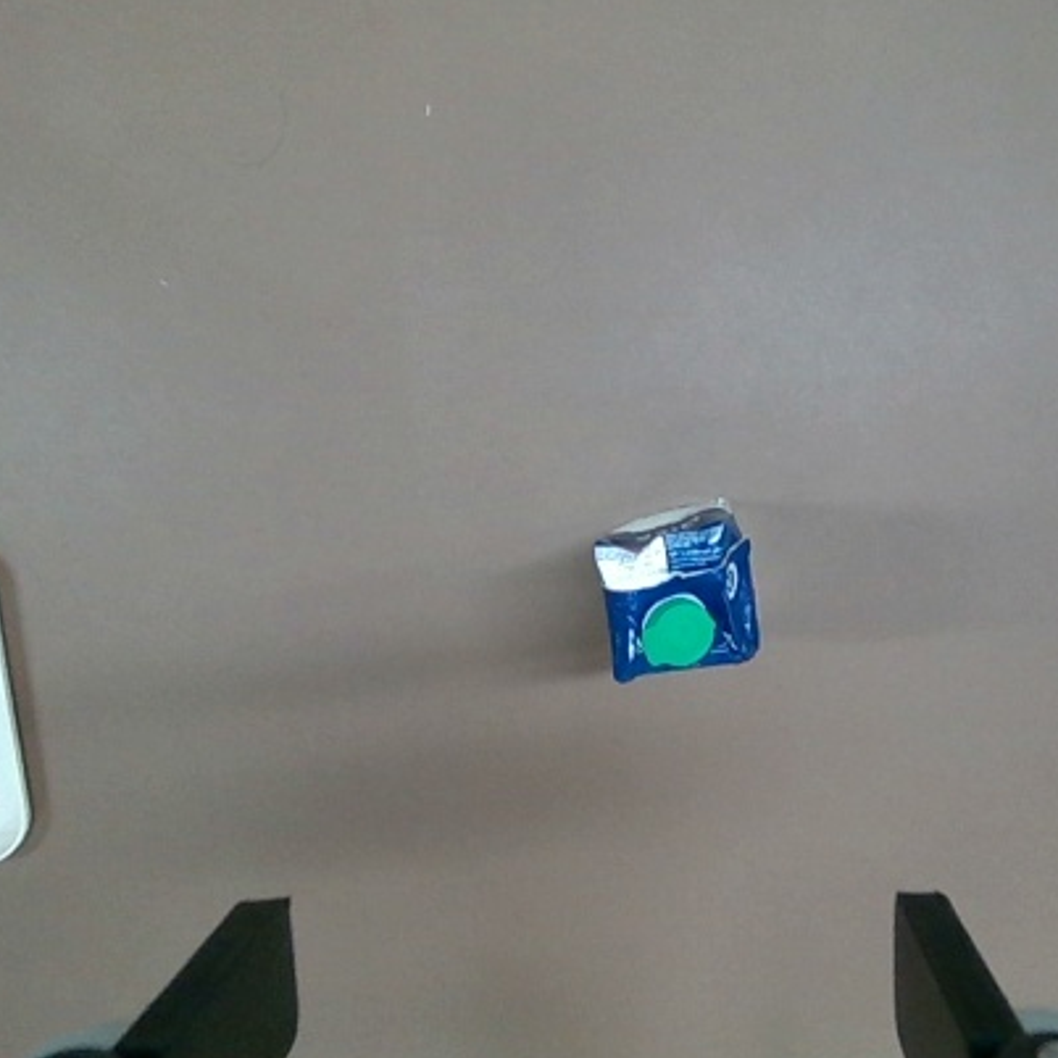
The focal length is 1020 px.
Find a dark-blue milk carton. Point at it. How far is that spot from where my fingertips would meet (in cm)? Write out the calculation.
Where the fingertips would meet: pixel (594, 911), depth ≈ 16.4 cm
Dark-blue milk carton: pixel (675, 564), depth ≈ 47.1 cm
Ahead = object depth − fingertip depth = 47.1 − 16.4 = 30.7 cm
Right of the fingertips ≈ 1.7 cm
Down from the fingertips ≈ -4.9 cm
Total distance = √(ahead² + right² + down²) = √(30.7² + 1.7² + (-4.9)²) = 31.1 cm
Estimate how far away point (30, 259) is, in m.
0.655
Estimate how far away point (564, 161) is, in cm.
64.4
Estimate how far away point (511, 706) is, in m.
0.678
